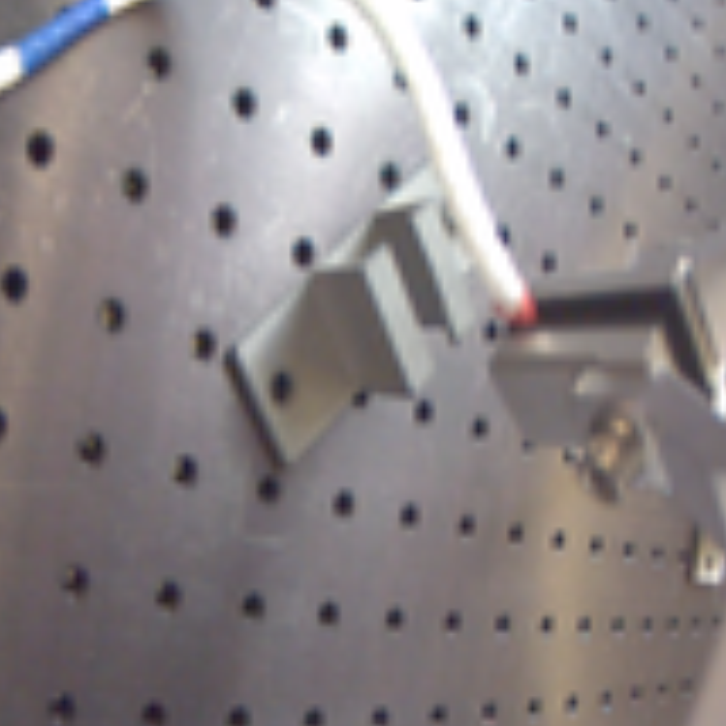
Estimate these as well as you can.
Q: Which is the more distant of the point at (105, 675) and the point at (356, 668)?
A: the point at (356, 668)
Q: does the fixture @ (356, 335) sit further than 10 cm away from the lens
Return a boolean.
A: true
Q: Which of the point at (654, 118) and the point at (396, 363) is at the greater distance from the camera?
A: the point at (654, 118)
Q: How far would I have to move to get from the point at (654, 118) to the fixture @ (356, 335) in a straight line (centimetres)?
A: 18.4 cm
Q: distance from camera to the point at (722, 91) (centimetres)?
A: 33.3 cm
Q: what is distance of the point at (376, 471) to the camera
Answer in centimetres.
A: 20.9 cm
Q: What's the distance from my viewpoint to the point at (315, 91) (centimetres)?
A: 19.4 cm
